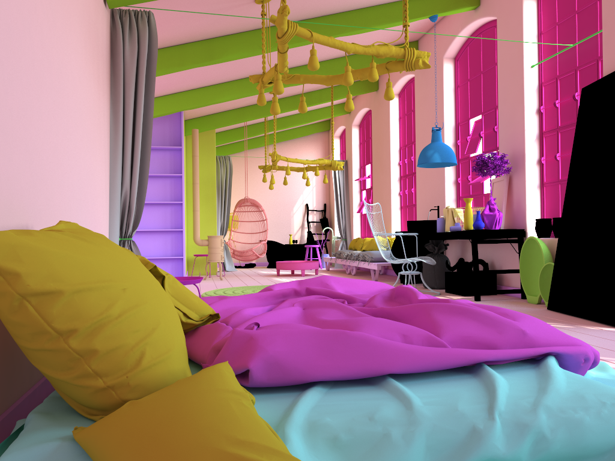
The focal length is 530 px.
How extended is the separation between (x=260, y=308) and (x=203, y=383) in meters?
1.16

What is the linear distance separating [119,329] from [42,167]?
1332 mm

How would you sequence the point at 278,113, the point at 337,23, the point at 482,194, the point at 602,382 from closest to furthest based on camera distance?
the point at 602,382 → the point at 278,113 → the point at 337,23 → the point at 482,194

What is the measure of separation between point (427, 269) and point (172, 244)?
14.5 feet

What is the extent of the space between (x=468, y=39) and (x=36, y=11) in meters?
6.82

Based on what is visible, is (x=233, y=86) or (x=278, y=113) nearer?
(x=278, y=113)

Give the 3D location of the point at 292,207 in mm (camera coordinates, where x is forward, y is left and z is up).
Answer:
(15026, 432, 826)

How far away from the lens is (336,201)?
1339 cm

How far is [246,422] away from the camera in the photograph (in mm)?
1268

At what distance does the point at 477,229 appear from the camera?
6072mm

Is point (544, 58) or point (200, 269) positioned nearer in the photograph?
point (544, 58)

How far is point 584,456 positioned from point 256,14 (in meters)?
5.66

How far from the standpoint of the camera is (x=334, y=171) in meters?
13.4

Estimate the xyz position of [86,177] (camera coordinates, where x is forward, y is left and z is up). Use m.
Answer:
(3.51, 1.45, 0.39)

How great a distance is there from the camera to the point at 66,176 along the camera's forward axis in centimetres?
295

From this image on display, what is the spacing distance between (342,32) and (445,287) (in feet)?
11.7

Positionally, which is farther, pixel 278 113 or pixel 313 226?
pixel 313 226

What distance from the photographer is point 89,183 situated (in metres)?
3.59

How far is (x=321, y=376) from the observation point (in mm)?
1756

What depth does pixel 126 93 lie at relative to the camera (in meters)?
4.55

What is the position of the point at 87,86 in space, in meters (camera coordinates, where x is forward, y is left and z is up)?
(3.57, 1.47, 1.00)

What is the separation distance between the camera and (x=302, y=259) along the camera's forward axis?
542 inches

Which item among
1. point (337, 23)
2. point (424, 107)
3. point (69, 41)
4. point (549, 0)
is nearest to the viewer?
point (69, 41)
